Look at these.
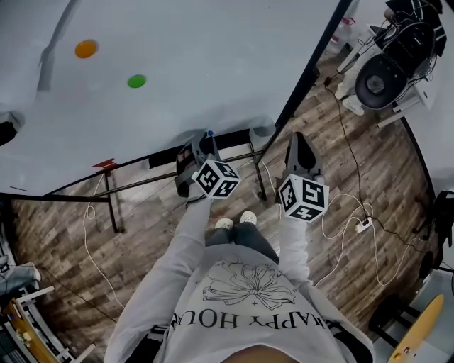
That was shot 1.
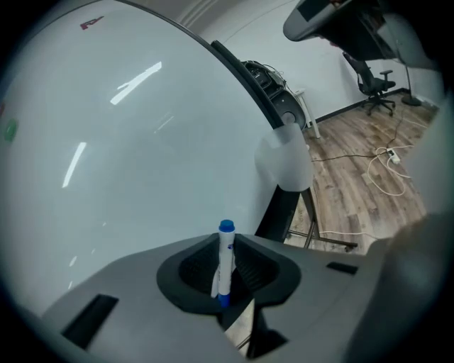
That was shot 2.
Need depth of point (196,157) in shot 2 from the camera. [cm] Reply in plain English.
Somewhere near 12.0 cm.
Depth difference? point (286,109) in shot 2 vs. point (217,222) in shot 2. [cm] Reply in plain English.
Around 69.7 cm deeper.
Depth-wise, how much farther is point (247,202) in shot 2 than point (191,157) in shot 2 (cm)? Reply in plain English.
Just about 4.8 cm.
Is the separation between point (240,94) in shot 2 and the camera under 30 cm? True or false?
True.
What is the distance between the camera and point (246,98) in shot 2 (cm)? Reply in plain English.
That's 17.7 cm.
